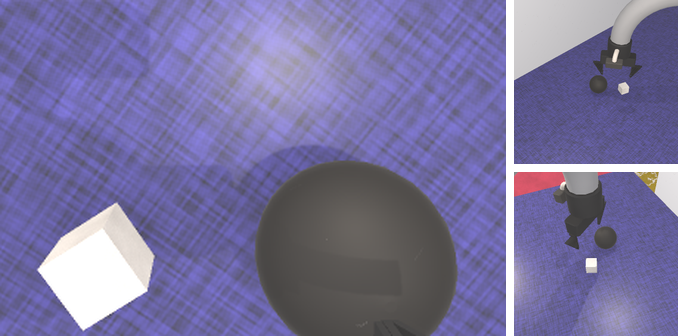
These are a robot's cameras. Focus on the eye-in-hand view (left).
Query: Does the hand's line of travel pass the ball seen at (354, 256) at a distance of 4cm or less?
Result: no
Query: By how much, and which way, is the block seen at (99, 267) off to the side of the gripper, in centimeters? Just the number. Count left as positive.
Result: 2.9
Query: Along the direction of approach, how far does the ball seen at (354, 256) lie ahead of the tips, in centimeters? Just the number.
Result: 3.2
Query: What's the along-axis gap between the gripper tips and the block seen at (99, 267), in centimeters? Just the number.
Result: 6.3
